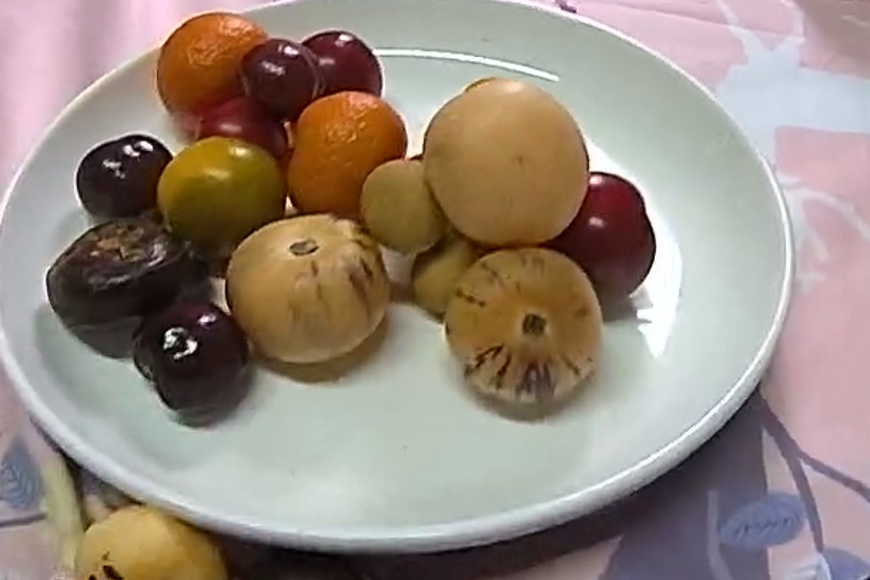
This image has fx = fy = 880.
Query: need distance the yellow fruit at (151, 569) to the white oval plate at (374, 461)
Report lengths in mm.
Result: 71 millimetres
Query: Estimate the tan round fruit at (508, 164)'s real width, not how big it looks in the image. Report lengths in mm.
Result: 42 millimetres
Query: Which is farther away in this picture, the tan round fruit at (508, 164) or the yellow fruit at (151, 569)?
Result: the tan round fruit
